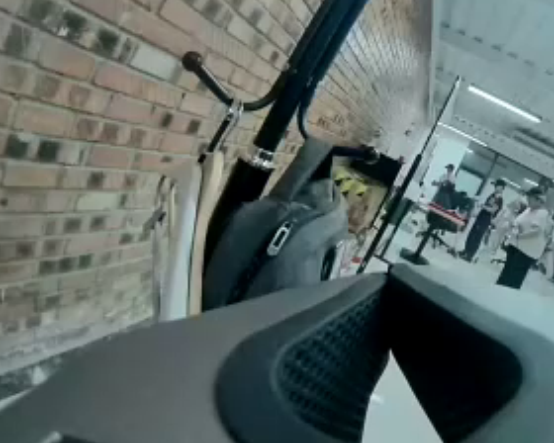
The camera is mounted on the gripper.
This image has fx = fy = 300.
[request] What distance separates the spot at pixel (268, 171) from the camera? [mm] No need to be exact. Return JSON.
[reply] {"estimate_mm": 389}
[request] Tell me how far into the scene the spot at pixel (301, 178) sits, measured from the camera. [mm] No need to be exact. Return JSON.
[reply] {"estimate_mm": 319}
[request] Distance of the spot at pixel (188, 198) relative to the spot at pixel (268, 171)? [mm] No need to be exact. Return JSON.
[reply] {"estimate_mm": 107}
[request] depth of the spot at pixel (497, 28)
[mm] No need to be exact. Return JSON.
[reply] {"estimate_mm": 1957}
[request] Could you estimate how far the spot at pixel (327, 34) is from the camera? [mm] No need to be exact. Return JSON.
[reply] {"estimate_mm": 314}
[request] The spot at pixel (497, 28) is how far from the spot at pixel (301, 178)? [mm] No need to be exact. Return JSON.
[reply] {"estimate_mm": 3206}
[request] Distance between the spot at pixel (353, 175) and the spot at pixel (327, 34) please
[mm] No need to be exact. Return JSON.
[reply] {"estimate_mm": 1605}
